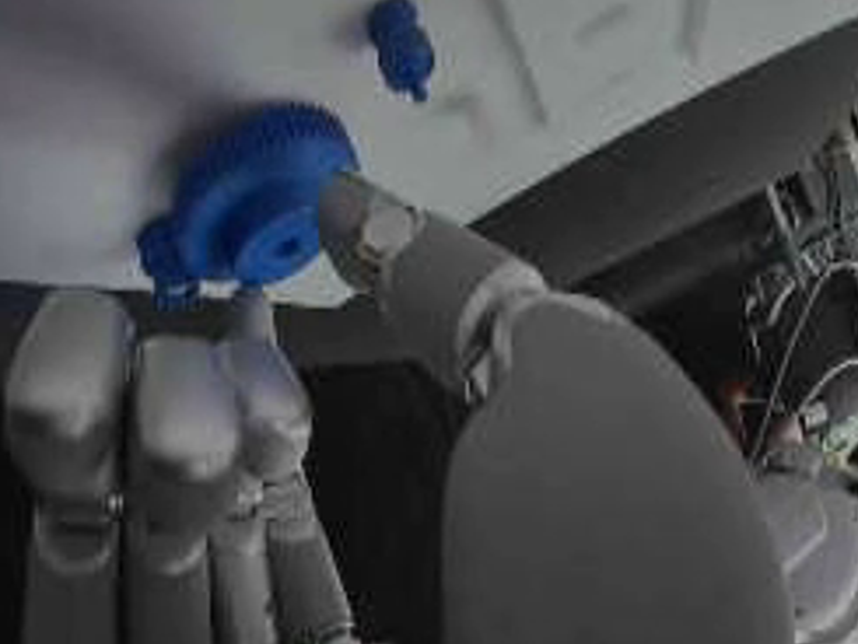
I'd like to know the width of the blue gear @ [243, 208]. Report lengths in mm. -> 45 millimetres.
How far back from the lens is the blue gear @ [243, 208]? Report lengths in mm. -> 129 millimetres.
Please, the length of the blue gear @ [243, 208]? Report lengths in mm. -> 77 millimetres.
